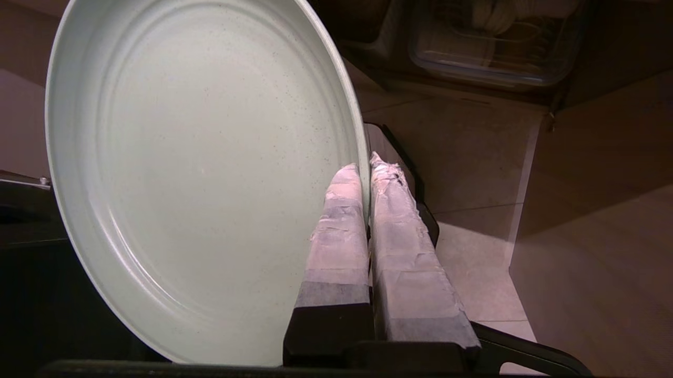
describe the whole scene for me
A large, pale green, shallow round dish fills the left side, with its rim at the tips of two tape-wrapped gripper fingers. Behind it are a tiled floor, a plain panel on the right and a clear plastic container near the top. The lighting is dim, and much of the background is in shadow.

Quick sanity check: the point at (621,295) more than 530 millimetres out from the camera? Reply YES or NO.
NO

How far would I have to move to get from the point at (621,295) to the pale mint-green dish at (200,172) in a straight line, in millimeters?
It's about 406 millimetres.

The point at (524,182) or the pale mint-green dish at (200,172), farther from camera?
The point at (524,182), I'd say.

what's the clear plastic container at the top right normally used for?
Storing or holding things

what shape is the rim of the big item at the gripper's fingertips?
It's rounded, looking like an oval from this angle.

